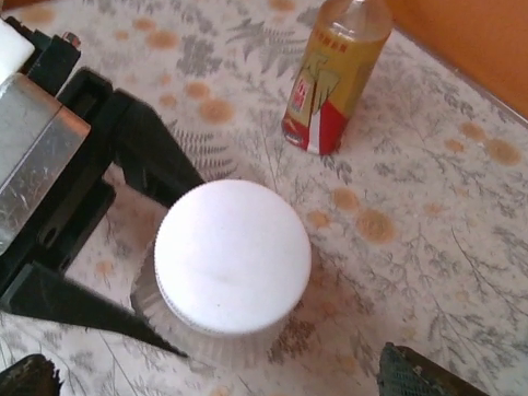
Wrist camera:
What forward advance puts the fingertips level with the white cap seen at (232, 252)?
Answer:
Estimated 1.8 centimetres.
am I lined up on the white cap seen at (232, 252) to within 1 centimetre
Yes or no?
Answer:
no
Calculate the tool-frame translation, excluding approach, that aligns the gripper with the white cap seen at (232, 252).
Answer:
Shift 0.3 centimetres right and 2.0 centimetres up.
